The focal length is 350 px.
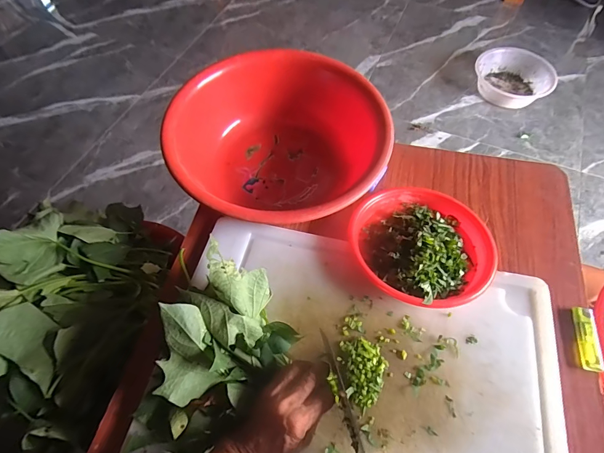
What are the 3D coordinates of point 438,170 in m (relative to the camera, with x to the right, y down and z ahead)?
(0.231, -0.094, 0.597)

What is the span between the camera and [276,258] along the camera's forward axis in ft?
1.665

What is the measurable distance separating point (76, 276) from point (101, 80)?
1.009 metres

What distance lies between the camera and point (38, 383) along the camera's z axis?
17.62 inches

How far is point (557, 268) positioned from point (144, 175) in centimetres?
103.8

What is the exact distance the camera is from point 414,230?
49.6 centimetres

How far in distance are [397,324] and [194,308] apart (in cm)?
25.4

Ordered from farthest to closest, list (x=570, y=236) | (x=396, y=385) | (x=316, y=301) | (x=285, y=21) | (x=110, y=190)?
(x=285, y=21) → (x=110, y=190) → (x=570, y=236) → (x=316, y=301) → (x=396, y=385)

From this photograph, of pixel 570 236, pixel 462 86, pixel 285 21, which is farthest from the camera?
pixel 285 21

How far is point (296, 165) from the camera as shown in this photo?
0.603 meters

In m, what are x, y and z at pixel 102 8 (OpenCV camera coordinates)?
(-0.820, -0.894, 1.450)

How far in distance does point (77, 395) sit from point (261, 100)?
1.680 ft

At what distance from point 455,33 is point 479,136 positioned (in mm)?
592

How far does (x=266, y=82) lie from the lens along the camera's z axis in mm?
593

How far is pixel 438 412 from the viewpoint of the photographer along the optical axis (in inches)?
16.10

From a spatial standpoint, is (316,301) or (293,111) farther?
(293,111)

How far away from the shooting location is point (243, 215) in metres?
0.441

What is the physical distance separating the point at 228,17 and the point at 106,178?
0.907 metres

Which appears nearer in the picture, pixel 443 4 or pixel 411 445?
pixel 411 445

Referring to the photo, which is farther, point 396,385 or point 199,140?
point 199,140

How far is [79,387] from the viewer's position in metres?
0.466

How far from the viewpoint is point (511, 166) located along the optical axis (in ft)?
1.943

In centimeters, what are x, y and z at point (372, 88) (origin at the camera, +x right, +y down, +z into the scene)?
(10.7, -20.9, 53.5)
